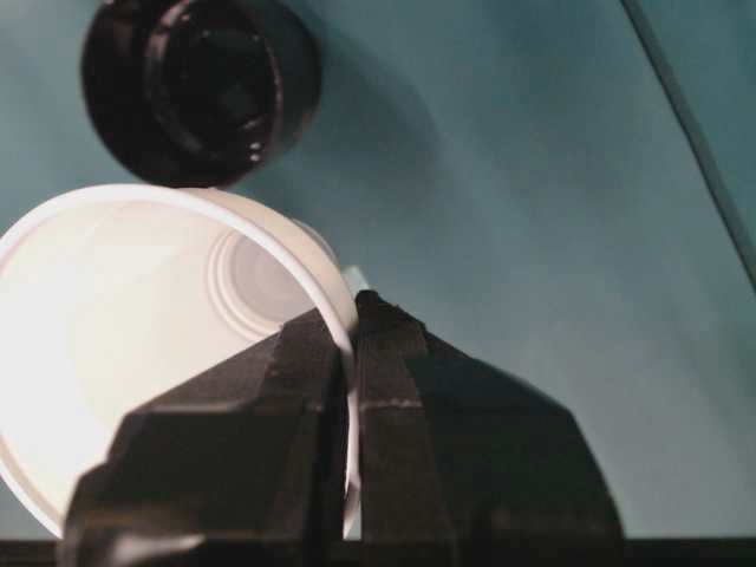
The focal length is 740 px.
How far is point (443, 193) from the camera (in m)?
0.32
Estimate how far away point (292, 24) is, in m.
0.28
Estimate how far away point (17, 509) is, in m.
0.41
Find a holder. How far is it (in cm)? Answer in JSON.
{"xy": [202, 89], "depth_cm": 30.2}
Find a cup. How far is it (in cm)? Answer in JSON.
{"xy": [131, 332], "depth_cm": 15.2}
